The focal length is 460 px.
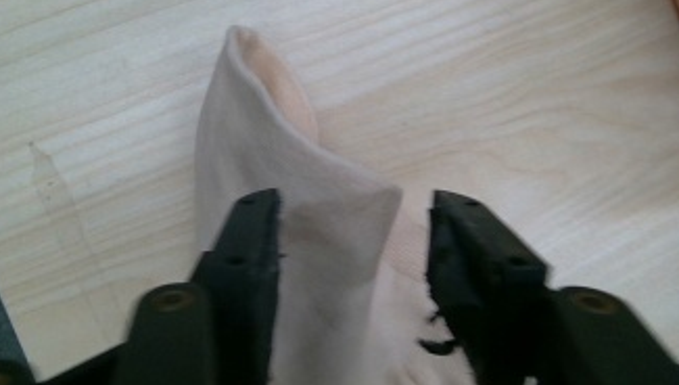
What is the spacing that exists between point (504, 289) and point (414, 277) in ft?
0.31

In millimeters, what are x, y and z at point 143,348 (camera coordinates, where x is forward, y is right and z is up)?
(58, -26, -21)

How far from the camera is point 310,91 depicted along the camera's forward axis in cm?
16.6

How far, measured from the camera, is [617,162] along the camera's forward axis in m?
0.18

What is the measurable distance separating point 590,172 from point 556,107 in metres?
0.03

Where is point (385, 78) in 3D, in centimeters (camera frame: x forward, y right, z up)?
(16.9, 1.7, 4.2)

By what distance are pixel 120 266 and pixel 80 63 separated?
0.07 metres

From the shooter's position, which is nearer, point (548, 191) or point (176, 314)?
point (176, 314)

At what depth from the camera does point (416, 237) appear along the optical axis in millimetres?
169

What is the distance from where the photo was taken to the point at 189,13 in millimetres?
162

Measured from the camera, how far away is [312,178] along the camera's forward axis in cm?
13.2

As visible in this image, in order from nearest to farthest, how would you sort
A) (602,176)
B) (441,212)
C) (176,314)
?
(176,314)
(441,212)
(602,176)

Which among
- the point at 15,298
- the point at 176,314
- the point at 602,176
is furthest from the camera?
the point at 602,176

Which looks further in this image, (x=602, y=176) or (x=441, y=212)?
(x=602, y=176)

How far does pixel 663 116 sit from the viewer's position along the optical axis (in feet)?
0.59

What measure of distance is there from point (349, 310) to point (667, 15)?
0.17m

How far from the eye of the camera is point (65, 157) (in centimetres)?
15.5

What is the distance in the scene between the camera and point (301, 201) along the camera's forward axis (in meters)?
0.14

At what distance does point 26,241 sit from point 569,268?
0.20 meters

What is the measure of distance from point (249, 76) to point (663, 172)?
16.0 centimetres

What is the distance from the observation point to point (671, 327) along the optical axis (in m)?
0.18

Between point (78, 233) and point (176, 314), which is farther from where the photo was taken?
point (78, 233)

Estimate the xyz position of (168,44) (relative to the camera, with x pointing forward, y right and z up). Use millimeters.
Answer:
(161, -61, 53)
